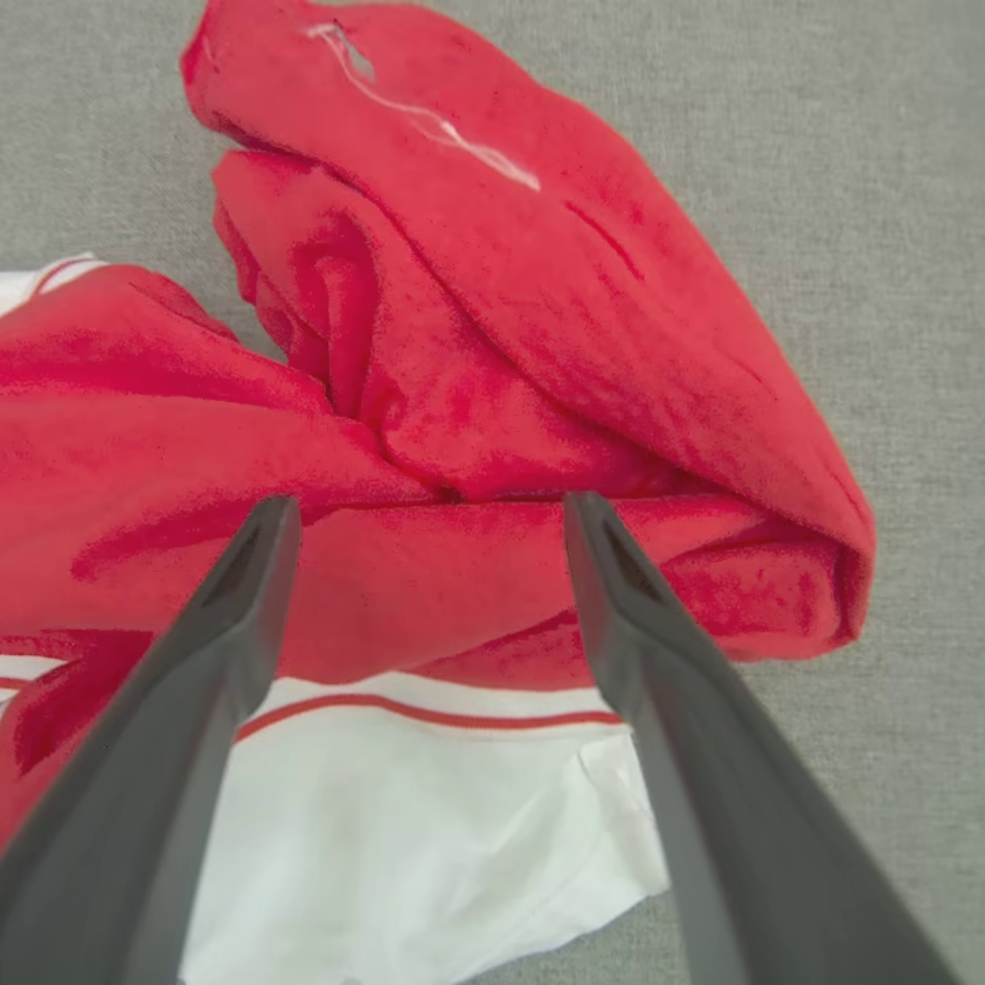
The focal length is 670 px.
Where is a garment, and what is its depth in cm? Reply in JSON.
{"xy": [510, 323], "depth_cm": 13.1}
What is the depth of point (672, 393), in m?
0.132
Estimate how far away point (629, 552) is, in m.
0.089
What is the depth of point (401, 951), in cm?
15.3
